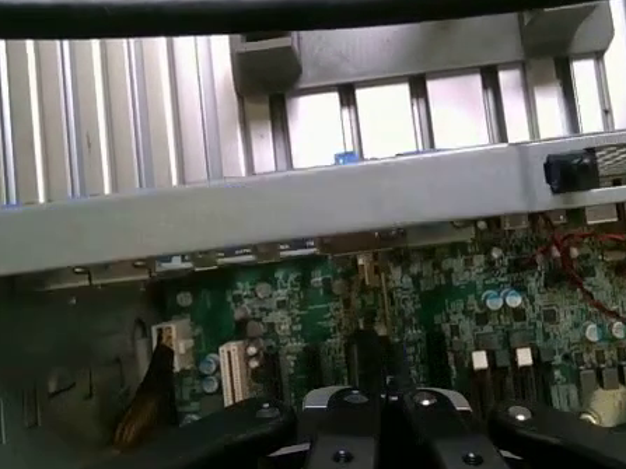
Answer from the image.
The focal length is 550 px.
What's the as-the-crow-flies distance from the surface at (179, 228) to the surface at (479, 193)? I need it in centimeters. 7.2
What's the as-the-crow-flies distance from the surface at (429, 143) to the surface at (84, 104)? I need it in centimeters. 19.7
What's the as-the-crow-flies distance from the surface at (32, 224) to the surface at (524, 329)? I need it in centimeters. 22.3
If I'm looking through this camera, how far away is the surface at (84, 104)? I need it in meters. 0.318
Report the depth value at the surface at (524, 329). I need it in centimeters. 27.0
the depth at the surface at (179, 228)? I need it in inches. 5.3
